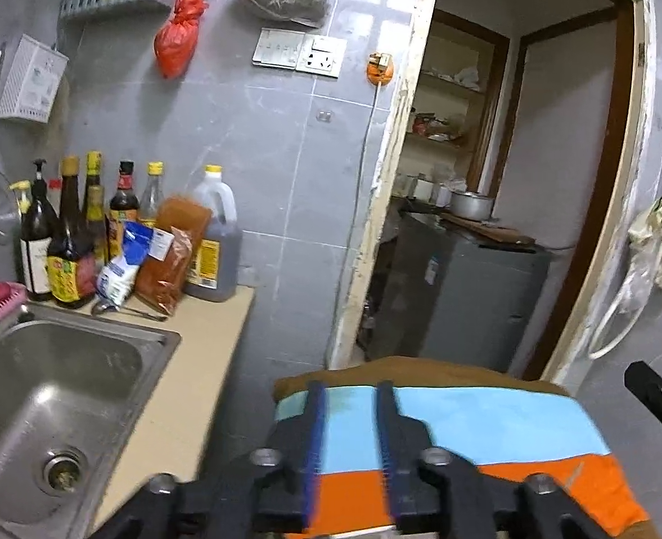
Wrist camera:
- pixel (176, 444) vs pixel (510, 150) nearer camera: pixel (176, 444)
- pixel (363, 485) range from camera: 306mm
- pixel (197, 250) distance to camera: 596mm
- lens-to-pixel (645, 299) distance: 644mm
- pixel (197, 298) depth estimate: 638mm
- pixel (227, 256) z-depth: 627mm
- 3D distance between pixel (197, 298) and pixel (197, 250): 102mm
